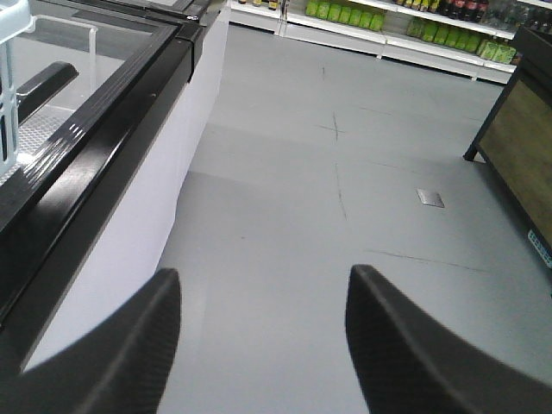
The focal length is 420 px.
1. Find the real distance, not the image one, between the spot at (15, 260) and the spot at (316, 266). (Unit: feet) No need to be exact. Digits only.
4
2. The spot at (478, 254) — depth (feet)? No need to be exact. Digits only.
6
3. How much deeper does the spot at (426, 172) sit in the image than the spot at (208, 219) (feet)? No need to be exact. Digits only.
2
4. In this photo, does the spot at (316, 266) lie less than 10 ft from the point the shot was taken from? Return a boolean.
True
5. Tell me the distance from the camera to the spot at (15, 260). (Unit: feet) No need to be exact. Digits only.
1
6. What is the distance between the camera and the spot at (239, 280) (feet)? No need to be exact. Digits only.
5
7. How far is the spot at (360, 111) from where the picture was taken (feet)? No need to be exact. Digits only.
9
